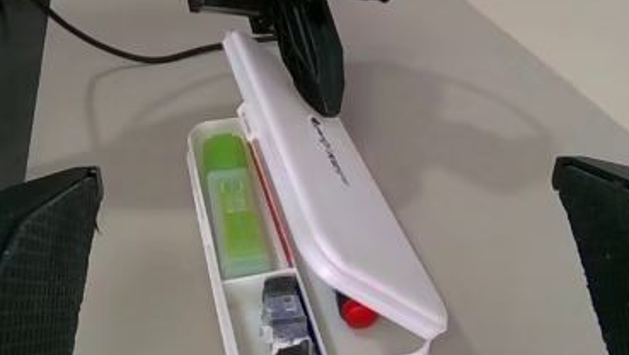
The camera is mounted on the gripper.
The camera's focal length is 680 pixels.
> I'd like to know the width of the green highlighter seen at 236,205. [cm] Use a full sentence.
The physical width of the green highlighter seen at 236,205 comes out to 2.4 centimetres.
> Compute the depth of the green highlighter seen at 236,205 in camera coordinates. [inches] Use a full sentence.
In camera coordinates, the green highlighter seen at 236,205 has a depth of 14.1 inches.
